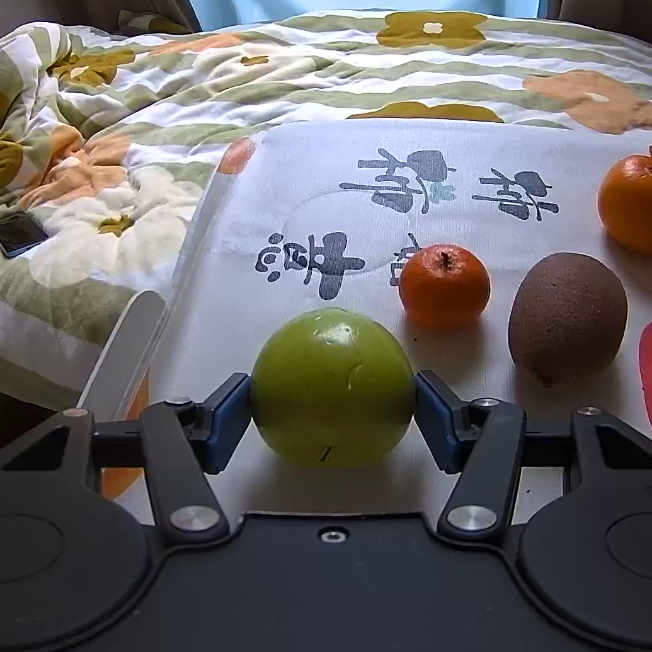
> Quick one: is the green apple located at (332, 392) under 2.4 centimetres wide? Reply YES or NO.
NO
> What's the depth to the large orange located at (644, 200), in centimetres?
As far as I can tell, the large orange located at (644, 200) is 20 centimetres from the camera.
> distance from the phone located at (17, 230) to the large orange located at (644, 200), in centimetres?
Between the phone located at (17, 230) and the large orange located at (644, 200), the distance is 78 centimetres.
